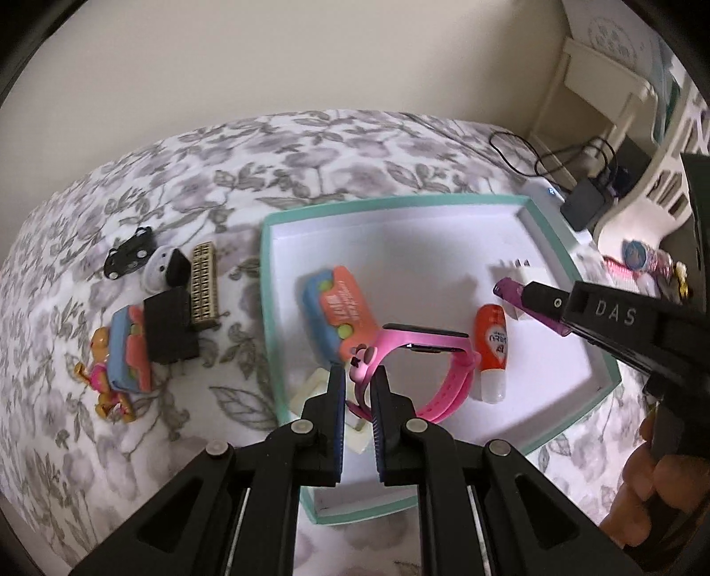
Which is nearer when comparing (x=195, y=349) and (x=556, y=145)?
(x=195, y=349)

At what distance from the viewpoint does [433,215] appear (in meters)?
0.25

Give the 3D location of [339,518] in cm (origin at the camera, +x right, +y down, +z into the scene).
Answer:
(-0.8, 12.2, 12.1)

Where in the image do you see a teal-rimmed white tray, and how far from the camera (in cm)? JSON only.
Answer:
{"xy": [266, 283], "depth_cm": 18.6}

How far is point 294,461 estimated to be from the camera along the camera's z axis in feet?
0.21

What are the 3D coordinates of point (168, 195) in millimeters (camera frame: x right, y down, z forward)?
(-232, -137, 264)

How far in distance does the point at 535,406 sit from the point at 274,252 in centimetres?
25.6

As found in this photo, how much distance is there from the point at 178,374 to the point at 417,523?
207 millimetres

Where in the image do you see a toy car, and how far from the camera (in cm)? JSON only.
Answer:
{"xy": [128, 257], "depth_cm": 19.8}

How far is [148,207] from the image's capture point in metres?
0.26

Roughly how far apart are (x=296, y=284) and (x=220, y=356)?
0.08m

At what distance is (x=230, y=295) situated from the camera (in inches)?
8.22

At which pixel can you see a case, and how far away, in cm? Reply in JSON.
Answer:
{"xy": [337, 305], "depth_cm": 18.3}

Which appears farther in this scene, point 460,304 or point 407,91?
point 407,91

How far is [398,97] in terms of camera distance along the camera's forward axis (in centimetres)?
36.7

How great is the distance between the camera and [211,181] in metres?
0.27

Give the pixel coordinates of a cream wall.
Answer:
[266, 57]

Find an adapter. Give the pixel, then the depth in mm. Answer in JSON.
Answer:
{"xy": [168, 327], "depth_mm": 166}

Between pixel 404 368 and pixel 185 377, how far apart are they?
166 mm

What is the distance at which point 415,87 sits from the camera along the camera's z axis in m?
0.35

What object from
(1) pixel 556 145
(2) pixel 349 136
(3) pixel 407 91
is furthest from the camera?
(1) pixel 556 145

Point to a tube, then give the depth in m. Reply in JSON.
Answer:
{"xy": [491, 351], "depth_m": 0.174}

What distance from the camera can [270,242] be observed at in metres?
0.21
